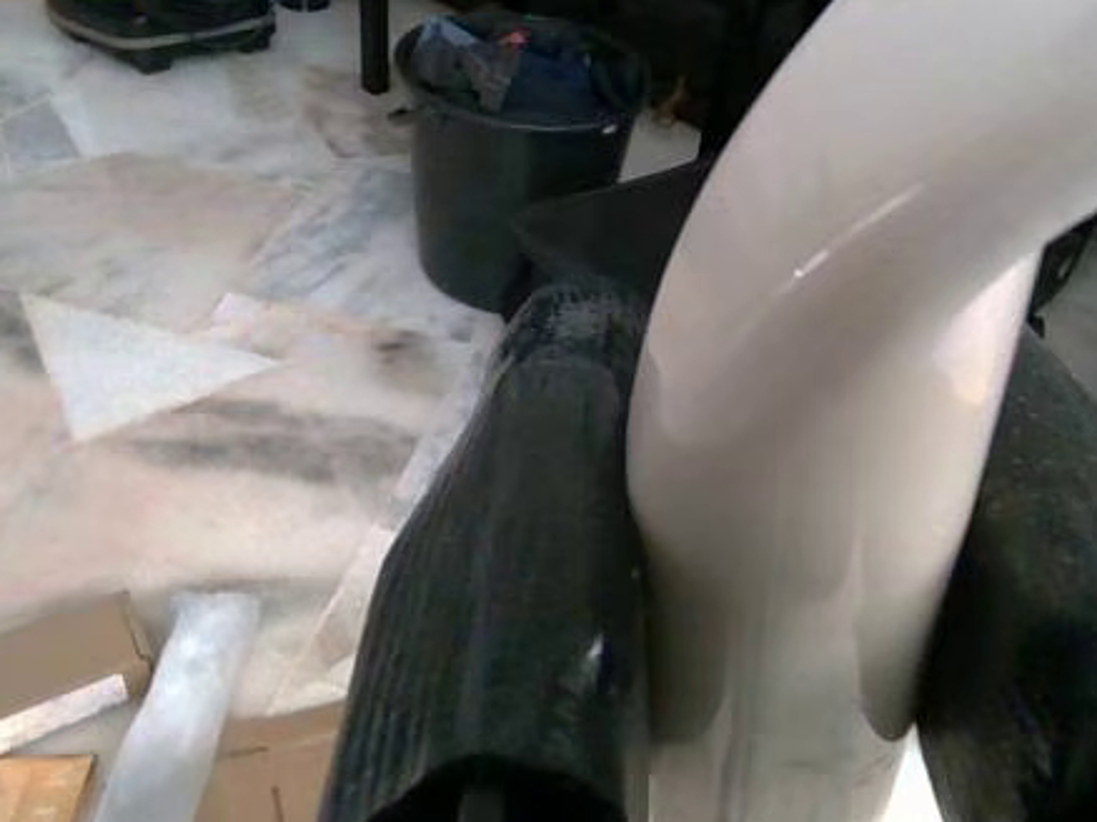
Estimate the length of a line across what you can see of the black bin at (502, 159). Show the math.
Actual size ≈ 23.5 cm
Edge pixels: (414, 170), (628, 145)
Apparent size = √((628 − 414)² + (170 − 145)²) = 215 px
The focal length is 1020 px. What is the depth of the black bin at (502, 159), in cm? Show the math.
Depth = focal length × actual size ÷ apparent size = 1020 × 23.5 ÷ 215 = 111.5 cm
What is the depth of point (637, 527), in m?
0.062
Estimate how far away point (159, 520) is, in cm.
89.4
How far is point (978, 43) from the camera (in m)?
0.069
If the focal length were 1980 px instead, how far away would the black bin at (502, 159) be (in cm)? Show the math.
Depth = focal length × actual size ÷ apparent size = 1980 × 23.5 ÷ 215 = 216.4 cm
